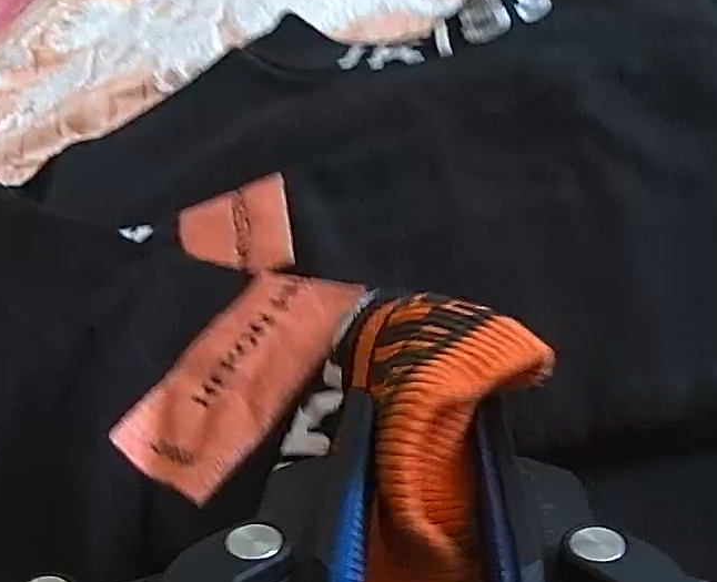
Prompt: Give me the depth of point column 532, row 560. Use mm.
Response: 75 mm

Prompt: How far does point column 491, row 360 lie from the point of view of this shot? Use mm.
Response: 113 mm

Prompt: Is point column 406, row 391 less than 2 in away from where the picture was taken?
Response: No

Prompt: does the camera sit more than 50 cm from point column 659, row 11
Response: No

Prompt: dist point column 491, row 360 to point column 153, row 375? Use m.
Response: 0.11 m

